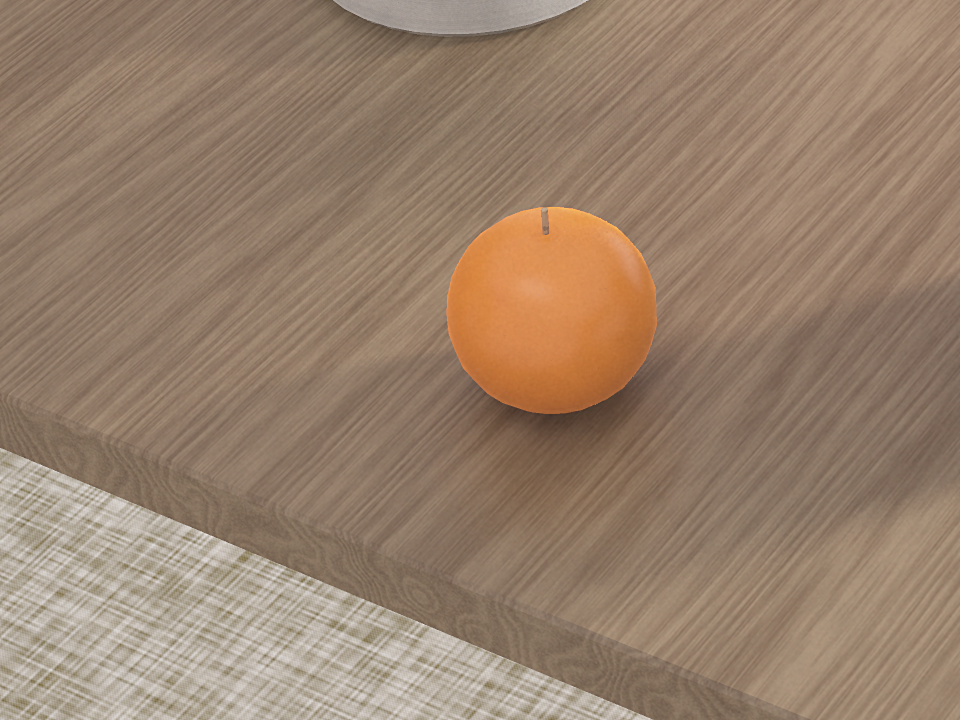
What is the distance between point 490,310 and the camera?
1108 millimetres

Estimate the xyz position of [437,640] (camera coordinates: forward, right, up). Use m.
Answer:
(2.235, -0.030, -0.196)

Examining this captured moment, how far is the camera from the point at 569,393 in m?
1.116

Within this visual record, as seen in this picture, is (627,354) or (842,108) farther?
(842,108)

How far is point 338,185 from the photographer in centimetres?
126.6

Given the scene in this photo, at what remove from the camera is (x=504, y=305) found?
43.51 inches

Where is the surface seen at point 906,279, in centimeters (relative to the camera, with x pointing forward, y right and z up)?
(119.3, 15.9, 3.0)

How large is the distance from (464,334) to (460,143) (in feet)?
0.592

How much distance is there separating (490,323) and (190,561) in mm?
1238

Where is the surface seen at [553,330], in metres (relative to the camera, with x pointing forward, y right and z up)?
(1.102, 0.025, 0.010)

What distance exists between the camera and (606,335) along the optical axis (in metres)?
1.107

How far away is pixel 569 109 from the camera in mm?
1295

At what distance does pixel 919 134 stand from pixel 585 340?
226mm

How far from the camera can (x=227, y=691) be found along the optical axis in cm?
221.1

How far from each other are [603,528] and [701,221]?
0.178 metres

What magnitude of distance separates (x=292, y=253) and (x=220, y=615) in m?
1.067

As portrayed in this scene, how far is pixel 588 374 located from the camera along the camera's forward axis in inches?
43.73

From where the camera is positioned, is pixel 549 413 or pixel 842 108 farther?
pixel 842 108

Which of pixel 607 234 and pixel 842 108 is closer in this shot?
pixel 607 234

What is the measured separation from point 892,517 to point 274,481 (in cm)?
21.7

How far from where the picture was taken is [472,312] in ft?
3.653
